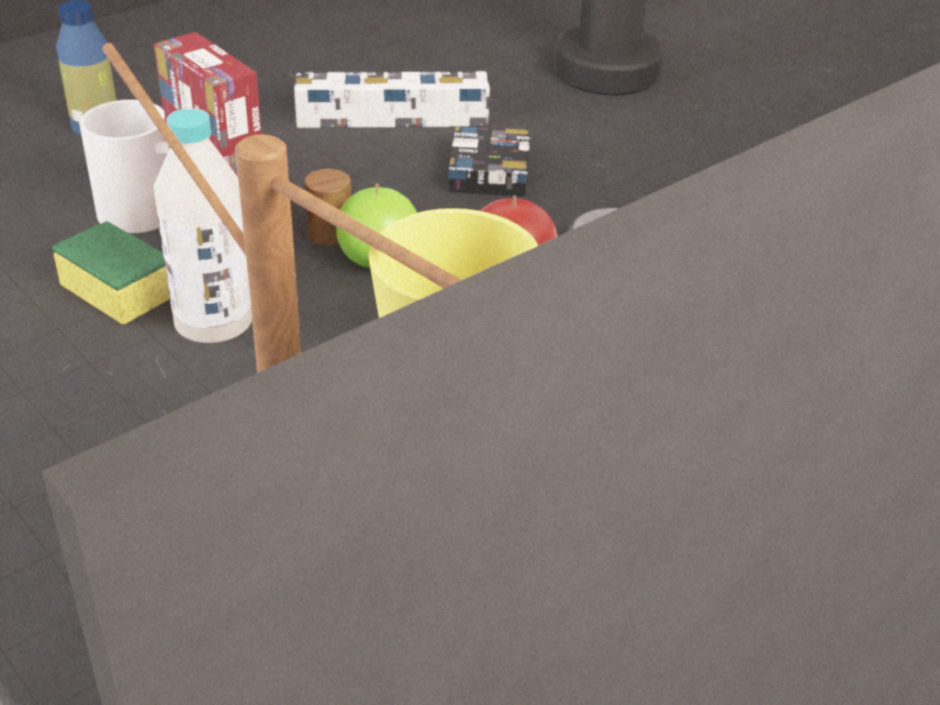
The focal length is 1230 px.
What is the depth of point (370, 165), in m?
1.218
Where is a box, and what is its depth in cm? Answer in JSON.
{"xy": [489, 162], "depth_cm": 117.7}
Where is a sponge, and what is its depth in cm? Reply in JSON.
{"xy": [113, 271], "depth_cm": 99.5}
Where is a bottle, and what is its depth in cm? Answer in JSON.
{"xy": [83, 61], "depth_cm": 120.1}
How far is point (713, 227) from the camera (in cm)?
50.5
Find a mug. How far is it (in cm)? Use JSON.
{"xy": [124, 163], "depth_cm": 106.8}
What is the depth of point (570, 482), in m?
0.533
